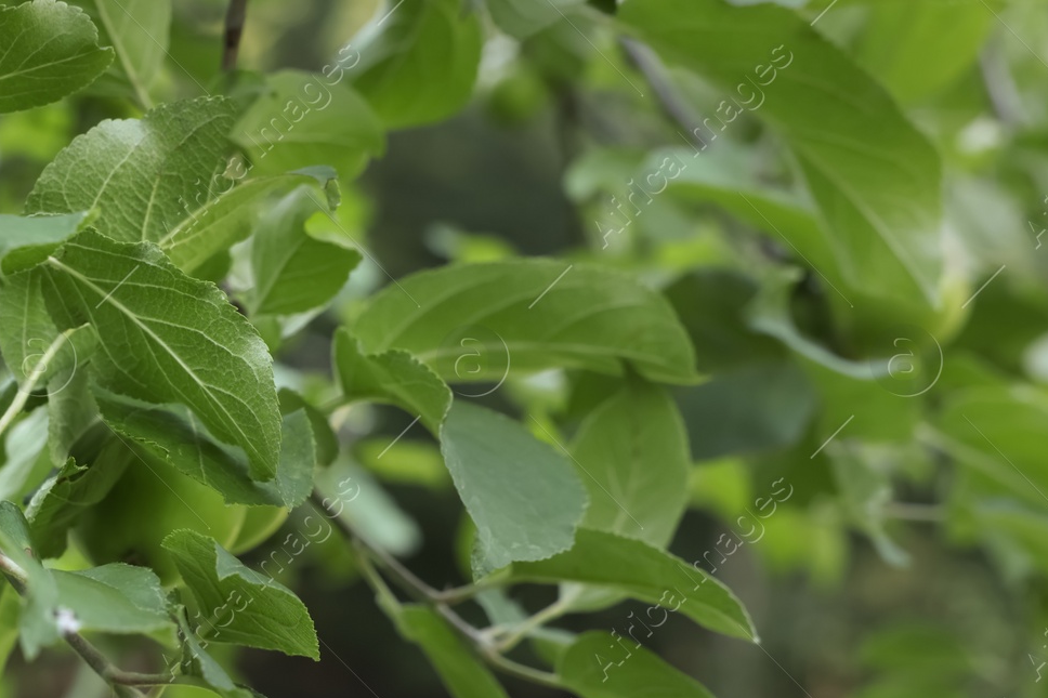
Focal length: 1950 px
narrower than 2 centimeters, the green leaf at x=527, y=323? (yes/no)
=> no
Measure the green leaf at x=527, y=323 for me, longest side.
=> 11.5 centimeters
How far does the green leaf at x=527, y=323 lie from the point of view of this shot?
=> 68.5 centimeters
